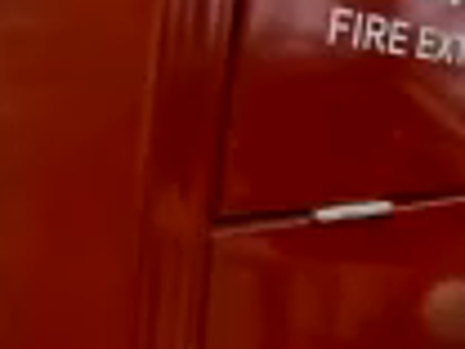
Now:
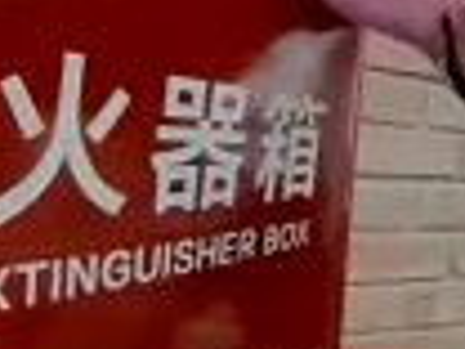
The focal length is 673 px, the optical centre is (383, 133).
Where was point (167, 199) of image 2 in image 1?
out of view
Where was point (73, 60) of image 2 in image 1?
out of view
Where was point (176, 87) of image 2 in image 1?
out of view
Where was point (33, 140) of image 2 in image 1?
out of view
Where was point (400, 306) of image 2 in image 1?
out of view
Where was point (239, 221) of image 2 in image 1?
out of view
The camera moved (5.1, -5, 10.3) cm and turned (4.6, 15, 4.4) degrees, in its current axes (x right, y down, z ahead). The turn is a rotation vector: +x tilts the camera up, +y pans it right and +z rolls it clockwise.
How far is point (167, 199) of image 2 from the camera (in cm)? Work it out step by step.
Same point in image 1: out of view, so can't triangulate
Depth ≈ 20.8 cm
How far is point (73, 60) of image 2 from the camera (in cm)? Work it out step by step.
Same point in image 1: out of view, so can't triangulate
Depth ≈ 16.9 cm
